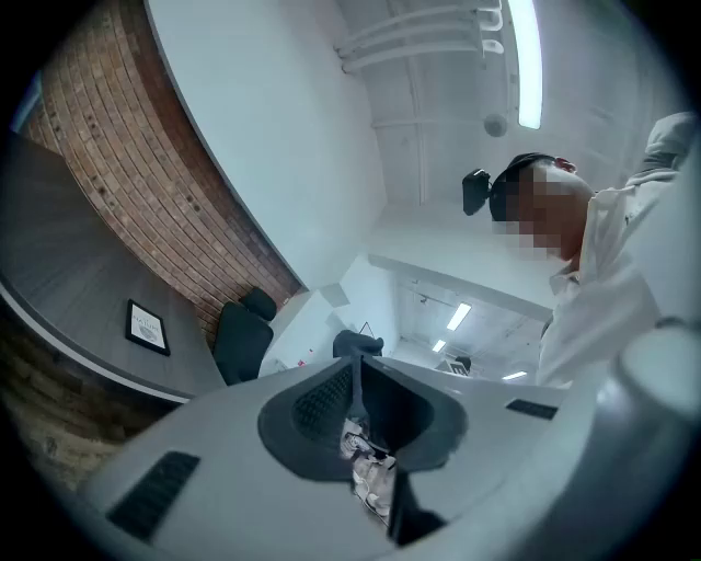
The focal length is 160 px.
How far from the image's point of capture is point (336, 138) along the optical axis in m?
1.197

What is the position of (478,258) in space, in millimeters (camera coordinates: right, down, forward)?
(1193, -185, 1361)

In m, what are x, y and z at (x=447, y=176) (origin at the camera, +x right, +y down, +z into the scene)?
(1.109, -1.188, 1.624)

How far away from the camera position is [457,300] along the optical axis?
295.7 cm

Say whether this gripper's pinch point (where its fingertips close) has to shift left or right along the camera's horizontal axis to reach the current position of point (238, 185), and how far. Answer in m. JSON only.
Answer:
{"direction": "left", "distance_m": 0.668}

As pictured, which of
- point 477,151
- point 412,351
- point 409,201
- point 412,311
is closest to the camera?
point 477,151

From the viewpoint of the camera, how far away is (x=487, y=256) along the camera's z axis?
1331 millimetres

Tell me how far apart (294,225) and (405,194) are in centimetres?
163.1

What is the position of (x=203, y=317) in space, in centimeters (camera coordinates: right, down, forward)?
(-103.8, 27.6, 89.7)

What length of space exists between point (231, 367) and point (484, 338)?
15.800 feet

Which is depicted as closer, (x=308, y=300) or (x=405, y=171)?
(x=308, y=300)

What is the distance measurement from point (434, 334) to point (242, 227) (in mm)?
5151

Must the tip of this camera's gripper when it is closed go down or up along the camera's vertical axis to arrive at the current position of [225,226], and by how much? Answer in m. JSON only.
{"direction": "up", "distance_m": 0.384}

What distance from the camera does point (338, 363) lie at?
0.098 meters

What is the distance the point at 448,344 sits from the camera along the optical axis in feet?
14.760

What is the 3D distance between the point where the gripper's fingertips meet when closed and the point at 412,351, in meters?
6.009

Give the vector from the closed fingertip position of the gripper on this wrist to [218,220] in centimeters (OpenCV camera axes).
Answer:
(-85.2, -40.9, 72.9)

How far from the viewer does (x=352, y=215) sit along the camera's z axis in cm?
172.6

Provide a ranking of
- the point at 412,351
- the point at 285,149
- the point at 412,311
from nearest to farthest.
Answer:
the point at 285,149 → the point at 412,311 → the point at 412,351

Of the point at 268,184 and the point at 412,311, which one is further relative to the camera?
the point at 412,311

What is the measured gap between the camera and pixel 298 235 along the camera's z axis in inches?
48.93

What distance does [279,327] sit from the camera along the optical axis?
4.478 feet

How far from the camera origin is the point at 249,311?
1142 mm

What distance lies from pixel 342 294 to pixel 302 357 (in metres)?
0.802

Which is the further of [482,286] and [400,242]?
[400,242]

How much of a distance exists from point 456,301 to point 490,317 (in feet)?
2.725

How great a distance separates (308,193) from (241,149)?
0.576 m
